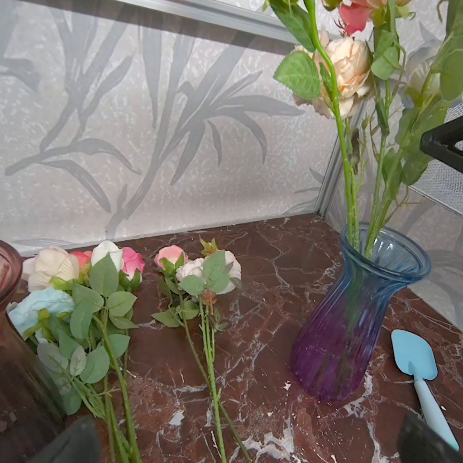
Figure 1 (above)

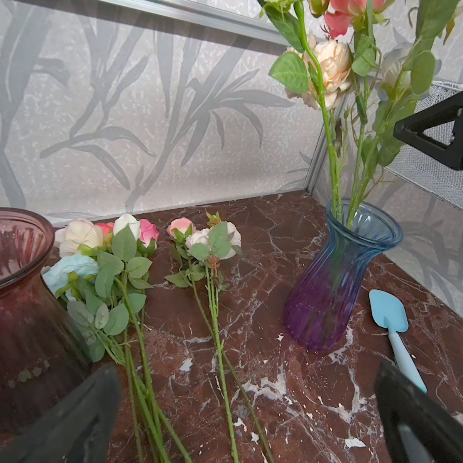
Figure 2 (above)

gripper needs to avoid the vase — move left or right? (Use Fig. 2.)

left

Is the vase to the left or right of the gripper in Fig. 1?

right

